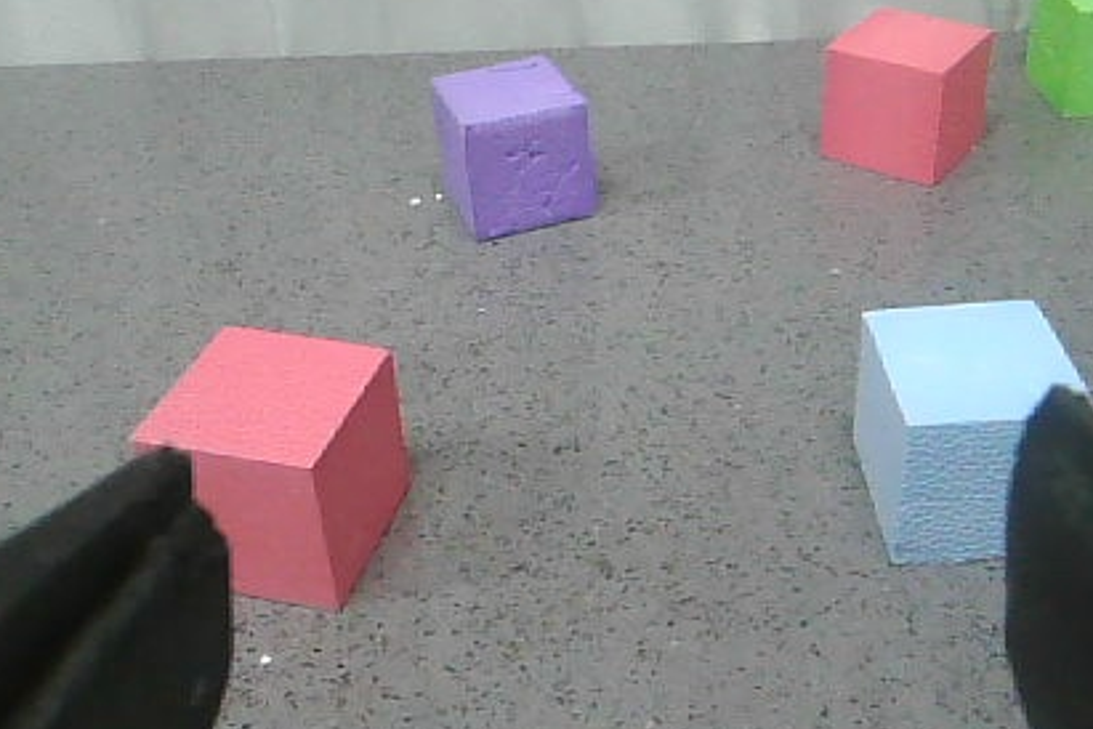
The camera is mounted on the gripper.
### Spin the picture a full turn in its own plane. Which side of the larger red cube located at [902, 75] is the block located at [288, 427] on then, left or right?
left

### Want the block located at [288, 427] farther from the image centre? Push it from which side, right or left?
right

